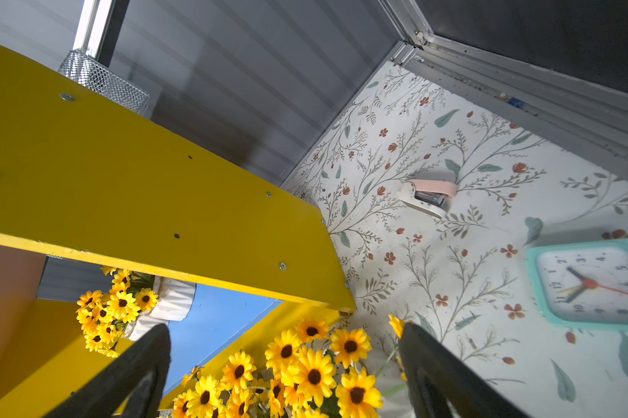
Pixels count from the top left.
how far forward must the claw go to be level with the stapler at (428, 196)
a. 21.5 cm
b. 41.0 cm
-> a.
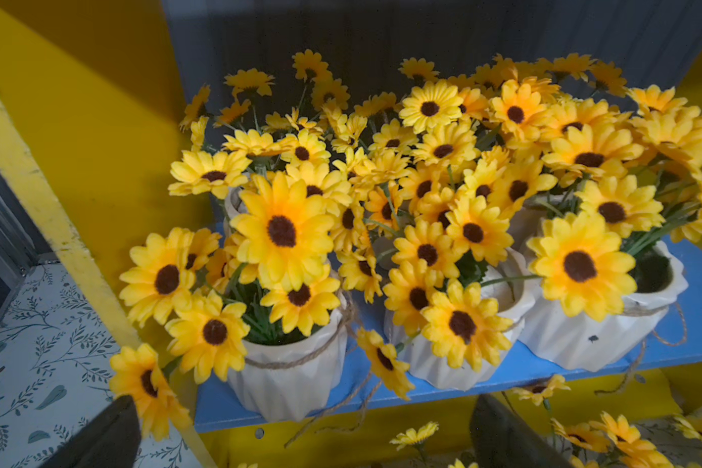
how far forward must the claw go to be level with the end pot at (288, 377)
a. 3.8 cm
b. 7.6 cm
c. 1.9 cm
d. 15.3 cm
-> b.
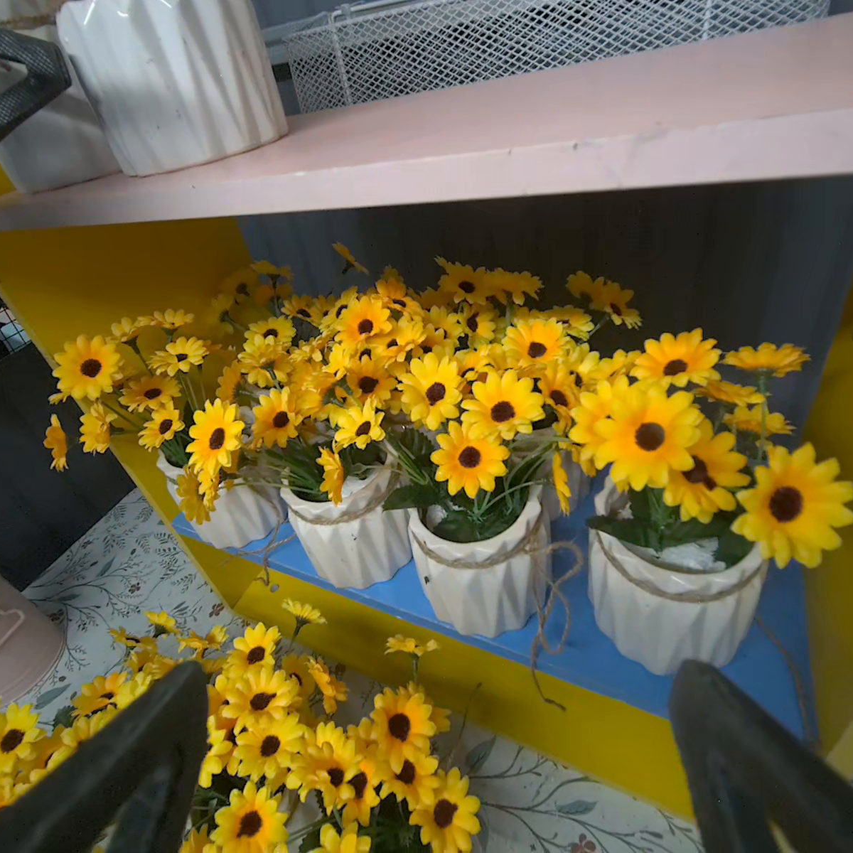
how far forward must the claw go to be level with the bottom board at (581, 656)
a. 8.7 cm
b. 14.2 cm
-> b.
